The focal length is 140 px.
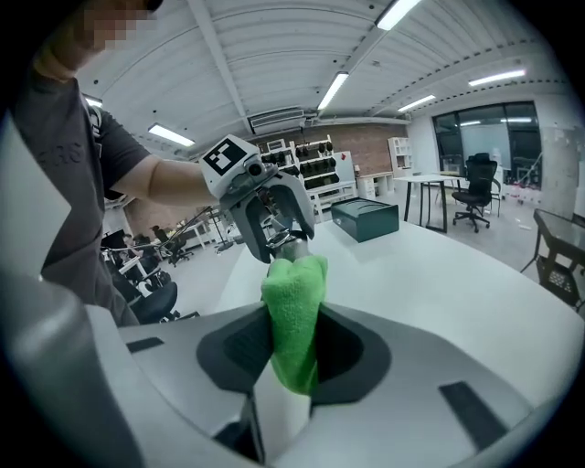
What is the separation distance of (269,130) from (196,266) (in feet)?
12.799

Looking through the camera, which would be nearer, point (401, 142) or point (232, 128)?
point (232, 128)

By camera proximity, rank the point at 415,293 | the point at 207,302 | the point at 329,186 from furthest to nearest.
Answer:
the point at 329,186 > the point at 207,302 > the point at 415,293

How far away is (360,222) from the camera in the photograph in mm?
354

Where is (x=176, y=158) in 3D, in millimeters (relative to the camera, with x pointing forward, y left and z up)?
(3095, 3633, 2303)

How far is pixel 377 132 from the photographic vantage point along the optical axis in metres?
3.697

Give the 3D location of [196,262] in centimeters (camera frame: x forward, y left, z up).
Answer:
(286.3, 238.7, -69.1)

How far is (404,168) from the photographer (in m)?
3.747

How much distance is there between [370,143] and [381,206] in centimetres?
504.9

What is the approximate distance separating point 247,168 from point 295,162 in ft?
11.601

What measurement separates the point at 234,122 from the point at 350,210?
356.6cm

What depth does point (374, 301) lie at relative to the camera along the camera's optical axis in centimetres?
19.7

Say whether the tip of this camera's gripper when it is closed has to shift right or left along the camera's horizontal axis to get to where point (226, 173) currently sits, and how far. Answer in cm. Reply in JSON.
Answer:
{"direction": "left", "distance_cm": 9.0}

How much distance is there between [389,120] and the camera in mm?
3294

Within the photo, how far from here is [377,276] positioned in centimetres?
24.2

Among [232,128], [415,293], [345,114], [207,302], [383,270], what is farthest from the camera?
[345,114]

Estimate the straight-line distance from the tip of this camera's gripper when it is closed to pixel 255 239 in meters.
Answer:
0.093

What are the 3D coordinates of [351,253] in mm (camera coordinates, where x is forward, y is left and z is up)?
(341, -143, -51)

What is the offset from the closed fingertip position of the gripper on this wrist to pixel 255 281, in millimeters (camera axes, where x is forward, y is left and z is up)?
(229, 97, -70)

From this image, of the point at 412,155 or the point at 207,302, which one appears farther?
the point at 412,155

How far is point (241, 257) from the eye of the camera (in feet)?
1.644

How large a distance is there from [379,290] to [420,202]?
1.863 metres

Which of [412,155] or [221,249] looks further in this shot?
[412,155]

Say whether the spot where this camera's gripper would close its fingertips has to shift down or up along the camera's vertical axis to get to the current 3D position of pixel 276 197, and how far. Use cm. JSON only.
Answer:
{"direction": "up", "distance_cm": 11.0}

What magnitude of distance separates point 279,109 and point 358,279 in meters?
3.735

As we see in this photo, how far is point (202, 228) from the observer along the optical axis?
12.900 ft

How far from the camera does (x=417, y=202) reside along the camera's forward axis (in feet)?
8.579
